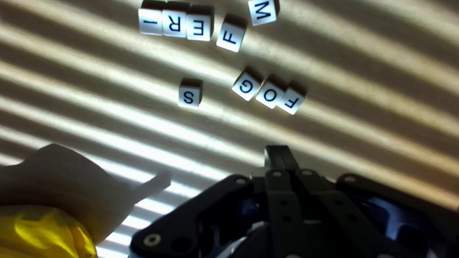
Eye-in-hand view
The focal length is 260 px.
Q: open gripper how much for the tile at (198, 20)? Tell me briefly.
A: The width of the tile at (198, 20) is 0.7 inches.
